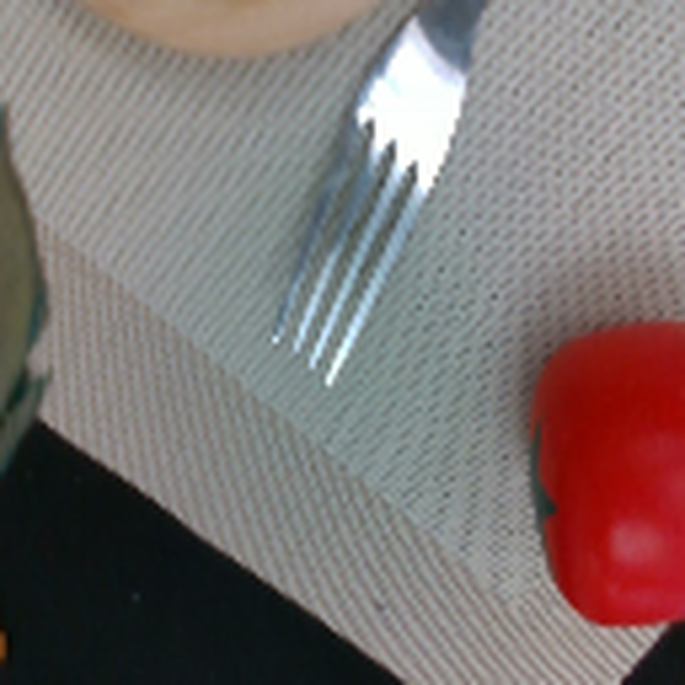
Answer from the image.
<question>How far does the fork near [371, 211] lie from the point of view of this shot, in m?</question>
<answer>0.155 metres.</answer>
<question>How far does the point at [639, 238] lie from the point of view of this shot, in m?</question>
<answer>0.161 metres.</answer>
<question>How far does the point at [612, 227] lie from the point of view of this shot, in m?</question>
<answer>0.159 metres.</answer>
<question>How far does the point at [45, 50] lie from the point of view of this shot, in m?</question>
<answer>0.140 metres.</answer>
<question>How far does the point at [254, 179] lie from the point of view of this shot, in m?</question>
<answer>0.152 metres.</answer>
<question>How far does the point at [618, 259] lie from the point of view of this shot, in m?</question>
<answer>0.162 metres.</answer>
